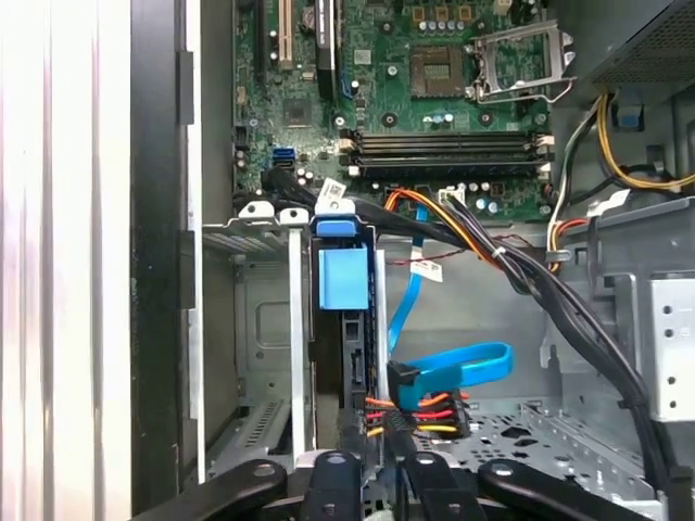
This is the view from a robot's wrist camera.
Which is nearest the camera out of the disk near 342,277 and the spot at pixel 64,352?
The closer one is the disk near 342,277.
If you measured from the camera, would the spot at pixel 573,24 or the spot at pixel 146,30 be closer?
The spot at pixel 146,30.
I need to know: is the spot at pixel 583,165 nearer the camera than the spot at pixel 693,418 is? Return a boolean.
false
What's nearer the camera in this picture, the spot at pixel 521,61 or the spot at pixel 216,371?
It looks like the spot at pixel 216,371 is nearer.
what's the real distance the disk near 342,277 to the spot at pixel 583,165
I'd say 260 millimeters.
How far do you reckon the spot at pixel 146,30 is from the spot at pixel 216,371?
I get 189 millimeters.
